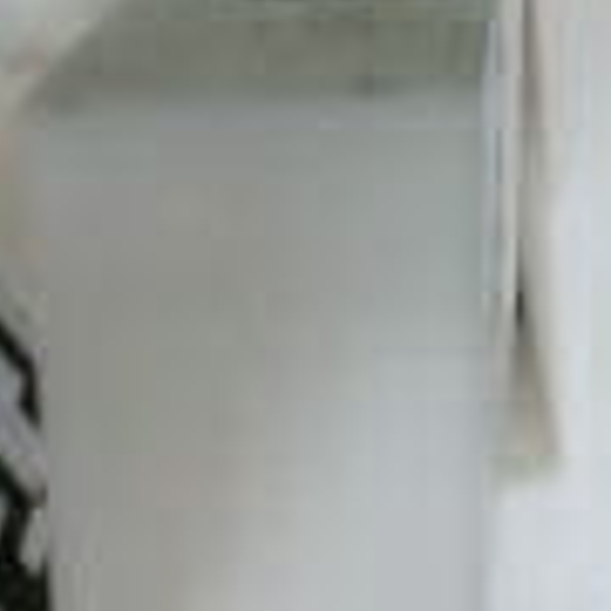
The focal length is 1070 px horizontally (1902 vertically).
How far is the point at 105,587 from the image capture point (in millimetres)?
90

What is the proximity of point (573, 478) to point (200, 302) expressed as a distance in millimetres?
95

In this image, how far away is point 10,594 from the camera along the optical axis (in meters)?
0.120

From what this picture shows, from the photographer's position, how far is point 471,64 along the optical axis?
8.4 cm

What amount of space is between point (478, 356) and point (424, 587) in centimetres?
1.3

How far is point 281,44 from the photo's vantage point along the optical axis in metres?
0.088

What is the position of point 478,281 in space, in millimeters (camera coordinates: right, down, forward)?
(14, -1, 84)

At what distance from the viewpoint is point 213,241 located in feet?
0.272

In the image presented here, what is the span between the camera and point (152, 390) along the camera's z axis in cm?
8.6

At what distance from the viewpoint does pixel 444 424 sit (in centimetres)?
8.7

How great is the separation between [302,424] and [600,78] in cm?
7.7

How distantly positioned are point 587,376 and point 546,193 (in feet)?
0.062

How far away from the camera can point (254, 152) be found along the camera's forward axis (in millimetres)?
81

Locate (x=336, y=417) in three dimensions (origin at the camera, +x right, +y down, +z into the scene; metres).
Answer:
(0.002, 0.005, 0.087)

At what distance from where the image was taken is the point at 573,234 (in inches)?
6.05

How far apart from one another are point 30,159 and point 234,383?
18 mm

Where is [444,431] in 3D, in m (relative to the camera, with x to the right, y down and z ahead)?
(0.011, 0.006, 0.087)
